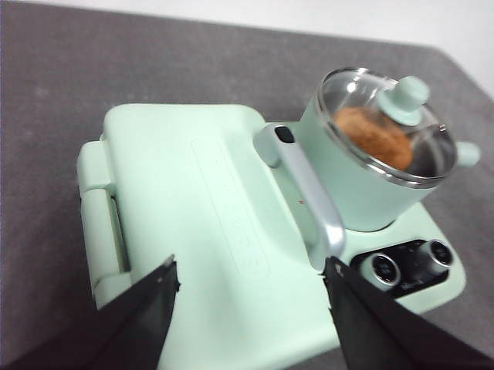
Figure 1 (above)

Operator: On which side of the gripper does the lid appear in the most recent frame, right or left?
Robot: right
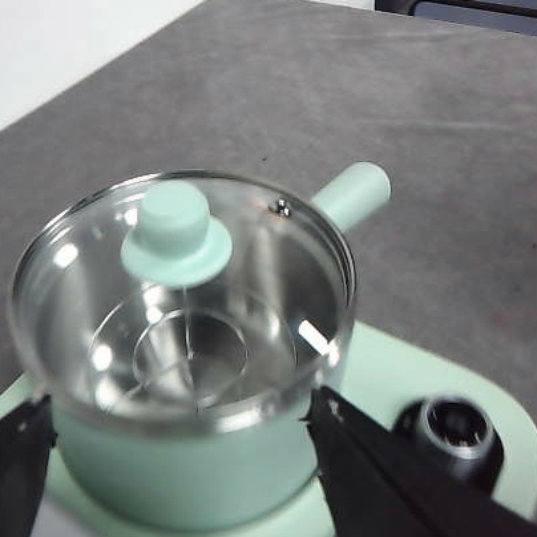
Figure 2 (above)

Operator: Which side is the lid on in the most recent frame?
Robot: left
